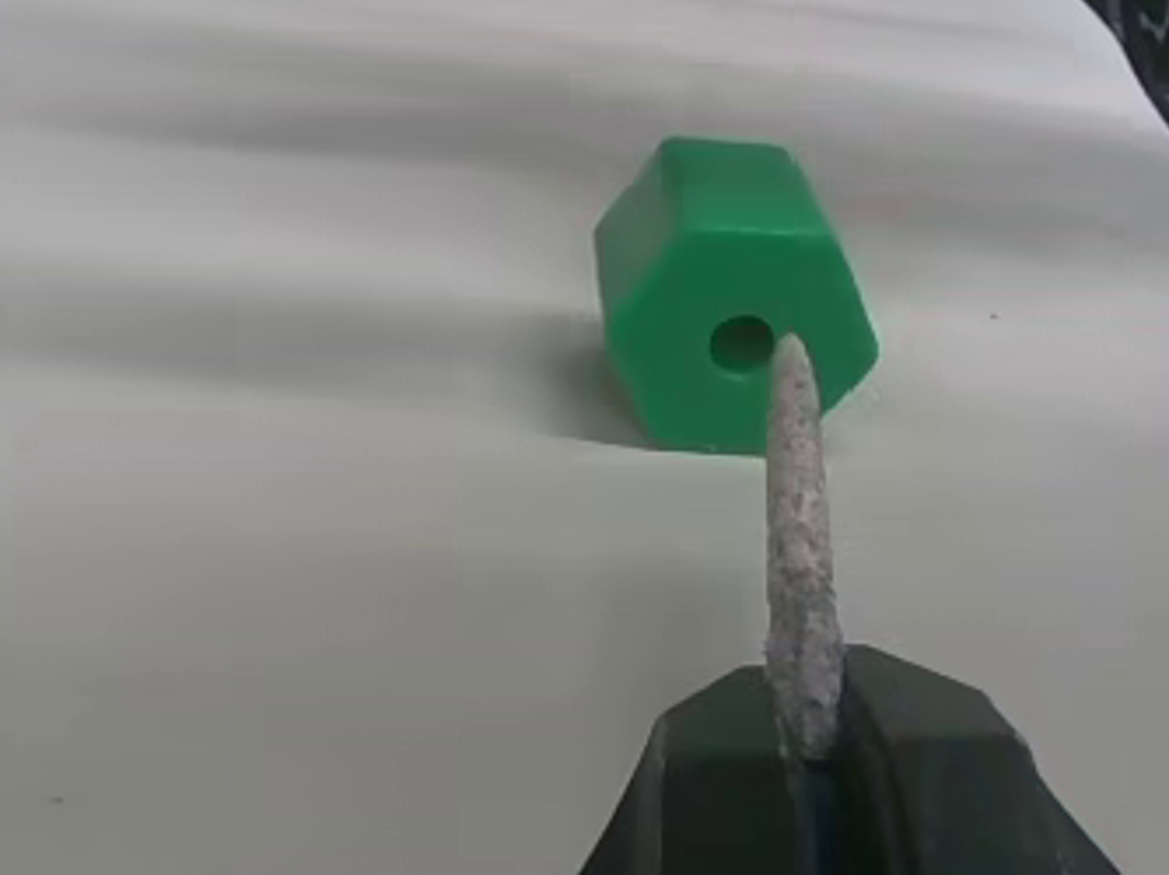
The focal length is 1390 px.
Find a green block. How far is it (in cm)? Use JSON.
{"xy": [719, 246], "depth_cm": 15.2}
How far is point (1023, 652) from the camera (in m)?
0.144
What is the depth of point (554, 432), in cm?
16.5
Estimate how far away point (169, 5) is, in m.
0.267
